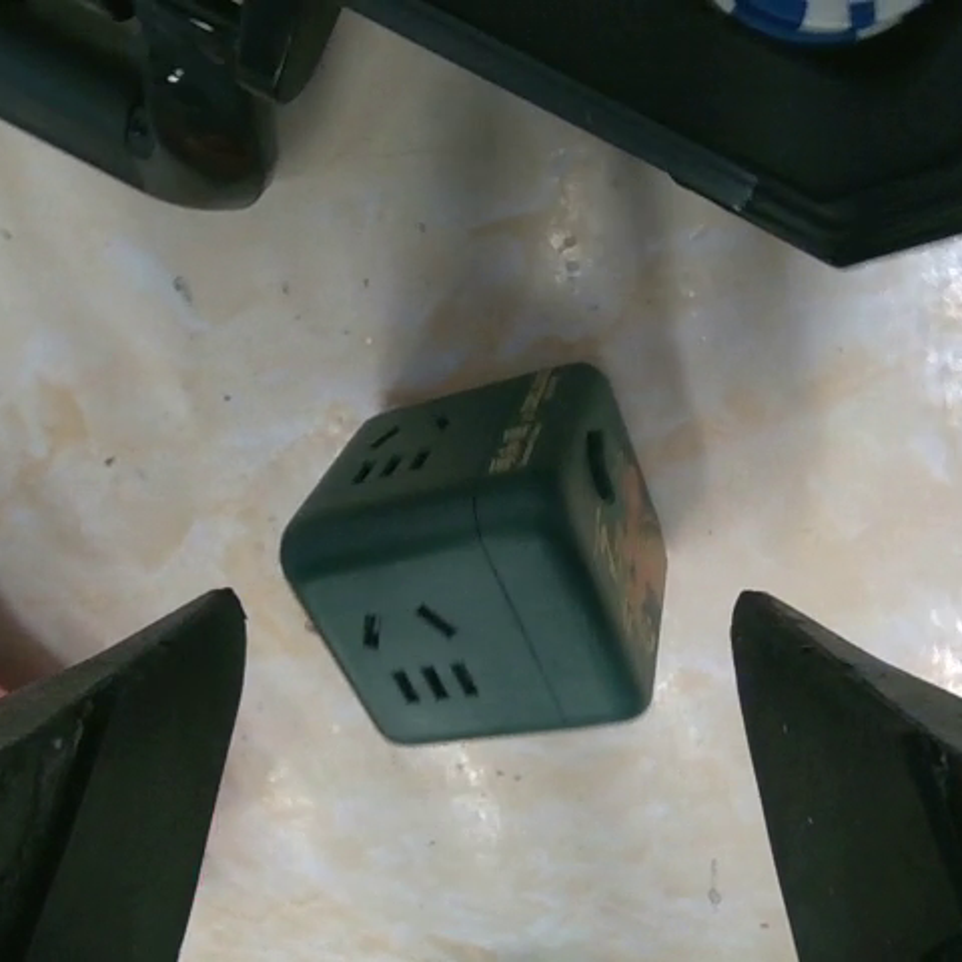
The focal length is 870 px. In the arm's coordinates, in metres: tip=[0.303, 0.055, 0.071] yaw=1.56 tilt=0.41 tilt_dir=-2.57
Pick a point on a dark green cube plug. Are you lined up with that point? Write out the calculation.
Dark green cube plug: at (473, 550)
Going straight down, the gripper lands at: (493, 598)
Gap right in the image ≈ -0.003 m
Gap up in the image ≈ 0.009 m
Image right, in the arm's axes = (cos(yaw), sin(yaw)) = (cos(1.56), sin(1.56)) = (0.011, 1.000)
Image up, in the arm's axes = (-sin(yaw), cos(yaw)) = (-1.000, 0.011)
Move = gap right × image right + gap up × image up = -0.003 × (0.011, 1.000) + 0.009 × (-1.000, 0.011) = (-0.009, -0.003) m
New position = tip + move = (0.303, 0.055) + (-0.009, -0.003) = (0.294, 0.052) m
Length of the move = √((-0.009)² + (-0.003)²) = 0.009 m
Lined up (within 0.02 m)? 0.009 < 0.02, so yes
